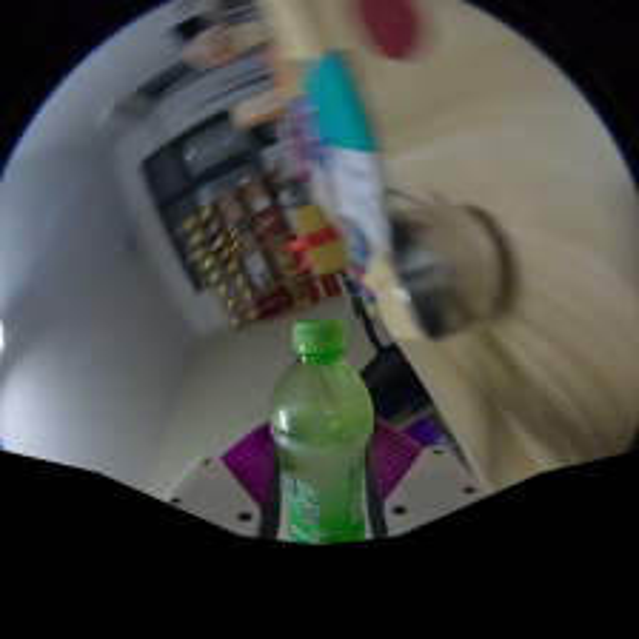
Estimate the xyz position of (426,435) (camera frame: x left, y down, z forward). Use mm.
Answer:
(-714, 793, 1447)

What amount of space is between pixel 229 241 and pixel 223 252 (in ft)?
0.613

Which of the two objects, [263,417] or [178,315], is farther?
[178,315]

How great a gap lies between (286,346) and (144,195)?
125.04 inches

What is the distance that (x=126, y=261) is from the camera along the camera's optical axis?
2.395 meters

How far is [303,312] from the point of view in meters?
3.408

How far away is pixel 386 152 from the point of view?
224mm

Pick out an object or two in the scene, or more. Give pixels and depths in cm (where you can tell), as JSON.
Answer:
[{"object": "clear glass cup", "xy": [449, 263]}, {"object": "green plastic bottle", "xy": [323, 435], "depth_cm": 10.2}]

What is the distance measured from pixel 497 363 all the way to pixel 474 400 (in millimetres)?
94

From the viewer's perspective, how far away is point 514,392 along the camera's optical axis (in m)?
0.150

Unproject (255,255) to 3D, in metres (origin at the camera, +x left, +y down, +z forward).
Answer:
(0.906, -0.865, 3.284)

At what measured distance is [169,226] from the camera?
9.886ft

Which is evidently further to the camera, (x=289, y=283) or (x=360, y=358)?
(x=289, y=283)

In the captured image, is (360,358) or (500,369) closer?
(500,369)

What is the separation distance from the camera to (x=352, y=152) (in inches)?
11.22

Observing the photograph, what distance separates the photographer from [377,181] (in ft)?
0.876

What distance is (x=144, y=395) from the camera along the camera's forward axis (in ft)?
7.000

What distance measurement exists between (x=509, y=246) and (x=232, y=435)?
228.9 cm
